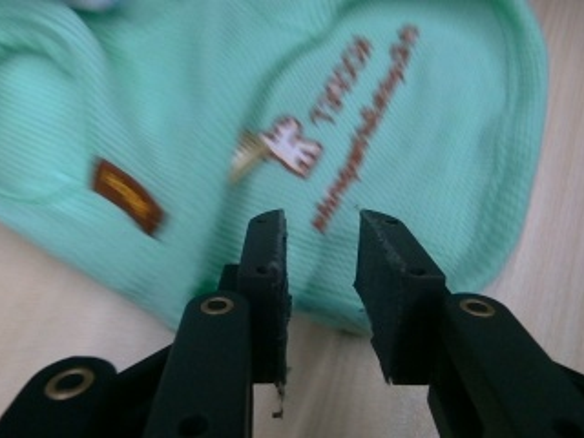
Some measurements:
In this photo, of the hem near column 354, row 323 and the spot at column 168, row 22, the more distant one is the spot at column 168, row 22.
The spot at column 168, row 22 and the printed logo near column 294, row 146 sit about 0.077 meters from each other.
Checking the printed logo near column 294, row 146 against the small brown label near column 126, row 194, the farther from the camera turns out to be the printed logo.
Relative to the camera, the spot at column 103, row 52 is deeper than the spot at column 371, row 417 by 0.023 meters.
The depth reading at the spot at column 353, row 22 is 0.177 meters.
